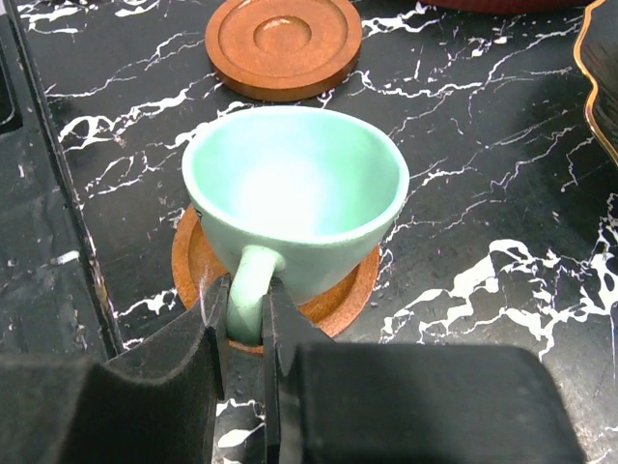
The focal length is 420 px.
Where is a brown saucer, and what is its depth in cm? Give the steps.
Pixel: (283, 43)
Opposite edges: (207, 50), (358, 50)
Size in the image = 358 - 207 = 151 px
Actual size ≈ 10.2 cm
Depth = focal length * actual size / size in the image = 420 * 10.2 / 151 = 28.4 cm
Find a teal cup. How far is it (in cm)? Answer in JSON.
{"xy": [296, 173], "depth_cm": 19.5}
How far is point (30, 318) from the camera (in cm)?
22.5
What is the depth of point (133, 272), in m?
0.232
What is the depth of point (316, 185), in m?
0.194
